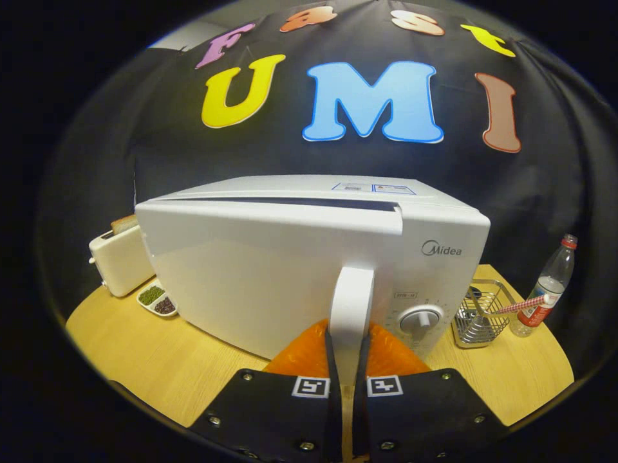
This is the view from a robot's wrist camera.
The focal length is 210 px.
How far away does the white microwave at x=432, y=244 sit from the point where this was shot?
=> About 4.8 inches from the camera.
Which of the spot at x=394, y=103 or the spot at x=393, y=217 is the shorter distance from the camera?
=> The spot at x=393, y=217, it seems.
Determine the distance from the white microwave at x=432, y=244 to the control dial at x=421, y=319.
=> Best guess: 3.0 inches.
Need the closer of the control dial at x=421, y=319 and the spot at x=467, y=119 to the camera.
=> It's the control dial at x=421, y=319.
Checking: how far is the spot at x=201, y=177 from my camera right now?
=> Approximately 24.1 inches.
Order the spot at x=235, y=323 and the spot at x=288, y=156 by distance to the camera: which is closest?
=> That would be the spot at x=235, y=323.
Between the spot at x=288, y=156 and the spot at x=467, y=119, what's the distance?
=> My estimate is 18.9 inches.
Not the pixel distance, the real one: how far is the spot at x=393, y=217 from the spot at x=389, y=214?
=> Best guess: 0.2 inches.
